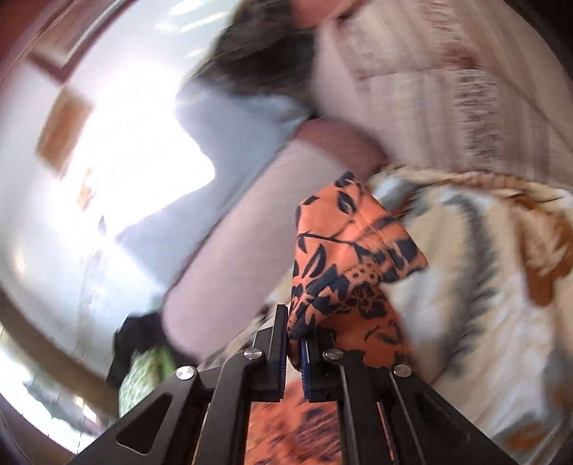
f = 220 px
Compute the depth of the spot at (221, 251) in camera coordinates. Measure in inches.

Around 19.1 in.

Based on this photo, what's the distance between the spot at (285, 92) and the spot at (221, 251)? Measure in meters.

Around 0.453 m.

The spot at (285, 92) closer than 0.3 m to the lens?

Nope.

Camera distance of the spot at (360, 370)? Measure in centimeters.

Around 6.2 cm.

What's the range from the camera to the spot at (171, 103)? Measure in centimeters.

Around 43.6 cm.

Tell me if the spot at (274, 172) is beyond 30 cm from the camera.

Yep.

